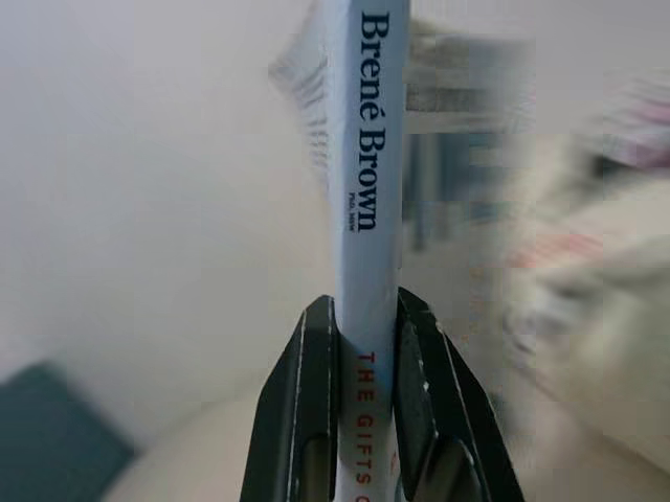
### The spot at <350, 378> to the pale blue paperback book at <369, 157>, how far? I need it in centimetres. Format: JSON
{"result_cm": 4.4}

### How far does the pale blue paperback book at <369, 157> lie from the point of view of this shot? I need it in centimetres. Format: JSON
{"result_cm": 7.4}

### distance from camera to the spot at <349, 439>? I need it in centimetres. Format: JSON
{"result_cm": 9.1}

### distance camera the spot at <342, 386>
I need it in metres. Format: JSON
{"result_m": 0.086}

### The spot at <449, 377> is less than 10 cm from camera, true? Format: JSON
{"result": true}

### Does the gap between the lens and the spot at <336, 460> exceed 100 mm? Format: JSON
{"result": false}

